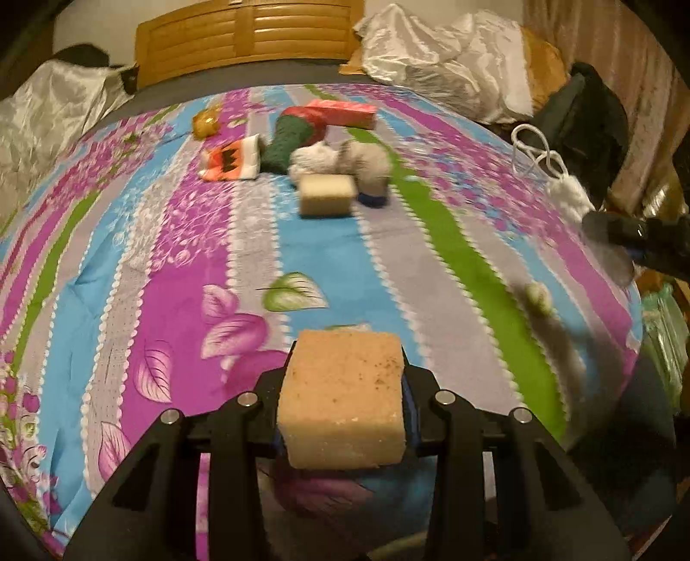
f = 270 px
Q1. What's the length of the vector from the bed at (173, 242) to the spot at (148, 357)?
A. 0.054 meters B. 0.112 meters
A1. B

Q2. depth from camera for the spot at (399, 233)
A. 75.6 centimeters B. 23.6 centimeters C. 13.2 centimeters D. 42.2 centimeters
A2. B

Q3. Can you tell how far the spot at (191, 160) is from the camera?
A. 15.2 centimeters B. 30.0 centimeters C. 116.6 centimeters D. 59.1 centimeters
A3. B

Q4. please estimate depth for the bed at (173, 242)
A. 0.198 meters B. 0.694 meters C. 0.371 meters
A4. A

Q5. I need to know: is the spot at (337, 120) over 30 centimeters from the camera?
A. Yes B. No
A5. A

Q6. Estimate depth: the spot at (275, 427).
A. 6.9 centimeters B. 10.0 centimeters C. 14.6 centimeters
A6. A

